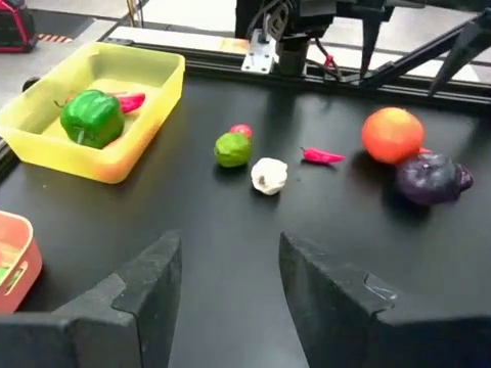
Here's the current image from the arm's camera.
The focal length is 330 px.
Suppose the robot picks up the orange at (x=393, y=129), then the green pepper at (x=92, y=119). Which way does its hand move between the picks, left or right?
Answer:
Left
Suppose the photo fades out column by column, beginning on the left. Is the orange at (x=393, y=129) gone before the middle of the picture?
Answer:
No
